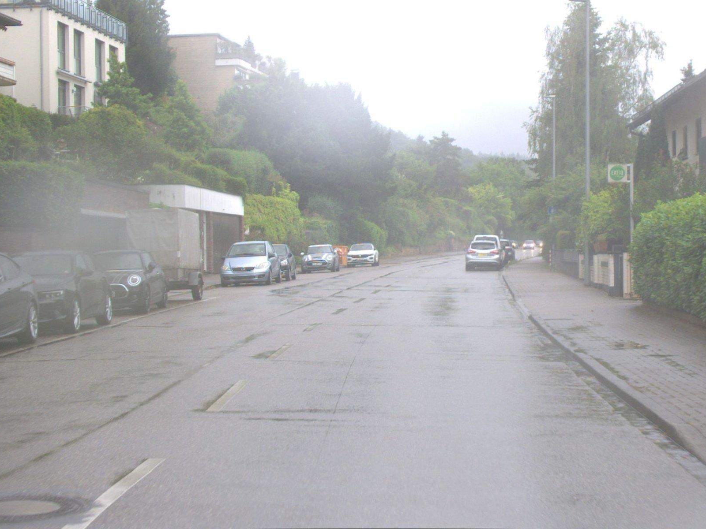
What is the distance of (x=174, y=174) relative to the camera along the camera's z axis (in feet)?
216

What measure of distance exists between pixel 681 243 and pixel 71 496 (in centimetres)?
1948

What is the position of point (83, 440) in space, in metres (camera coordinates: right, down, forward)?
(-2.03, 1.32, 11.43)

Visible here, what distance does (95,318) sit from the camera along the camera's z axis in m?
26.4

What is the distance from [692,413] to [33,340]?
1419cm

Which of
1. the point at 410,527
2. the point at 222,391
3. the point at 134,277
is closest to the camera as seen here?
the point at 410,527

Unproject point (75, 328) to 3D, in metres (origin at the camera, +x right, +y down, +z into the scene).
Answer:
(-4.93, 1.14, 26.95)

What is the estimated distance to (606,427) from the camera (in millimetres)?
12025

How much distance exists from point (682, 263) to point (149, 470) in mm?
18402

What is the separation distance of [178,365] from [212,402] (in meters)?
3.82

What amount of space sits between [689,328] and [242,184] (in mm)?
52157

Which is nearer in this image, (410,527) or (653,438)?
(410,527)

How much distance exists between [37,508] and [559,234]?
7112cm

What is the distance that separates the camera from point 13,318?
20.4 metres

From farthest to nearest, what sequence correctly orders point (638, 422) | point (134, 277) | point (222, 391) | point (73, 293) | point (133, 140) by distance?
point (133, 140) > point (134, 277) > point (73, 293) > point (222, 391) > point (638, 422)

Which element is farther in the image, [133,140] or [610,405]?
[133,140]

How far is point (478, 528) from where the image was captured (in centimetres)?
798

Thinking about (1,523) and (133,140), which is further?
(133,140)

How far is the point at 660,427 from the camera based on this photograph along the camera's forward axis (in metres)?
12.0

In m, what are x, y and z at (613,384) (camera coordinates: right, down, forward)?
(2.70, 1.24, 15.65)

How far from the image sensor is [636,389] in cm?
1514

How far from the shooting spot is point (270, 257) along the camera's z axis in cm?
5302

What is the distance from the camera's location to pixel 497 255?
249 feet
